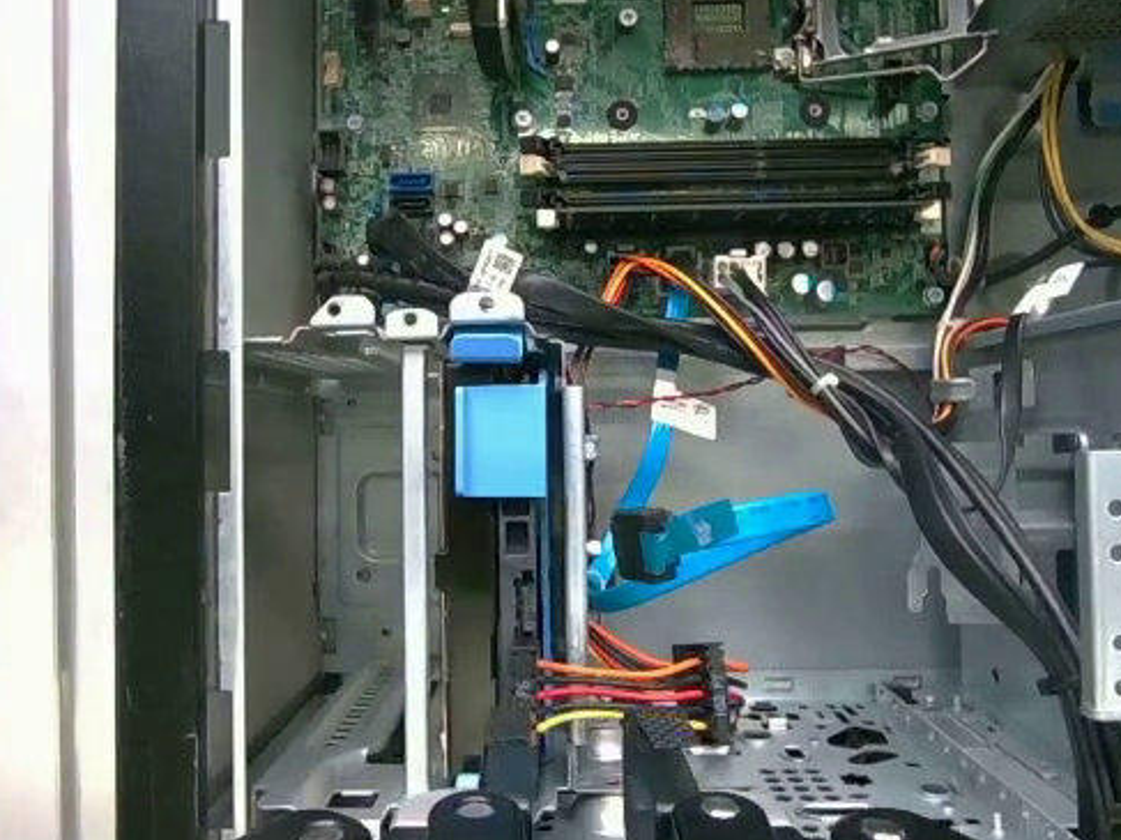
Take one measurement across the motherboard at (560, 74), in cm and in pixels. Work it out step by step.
Actual span ~ 24.0 cm
Endpoints: (318, 72), (939, 78)
Span in the image = sqrt((939 - 318)**2 + (78 - 72)**2) = 621 px
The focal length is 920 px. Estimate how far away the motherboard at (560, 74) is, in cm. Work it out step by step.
Distance from the camera = focal length * actual span / span in the image = 920 * 24.0 / 621 = 35.6 cm
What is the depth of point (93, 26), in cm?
38.7
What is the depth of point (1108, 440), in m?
0.25
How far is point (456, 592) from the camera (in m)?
0.22
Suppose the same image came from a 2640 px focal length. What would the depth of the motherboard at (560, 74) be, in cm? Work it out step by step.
Distance from the camera = focal length * actual span / span in the image = 2640 * 24.0 / 621 = 102.0 cm
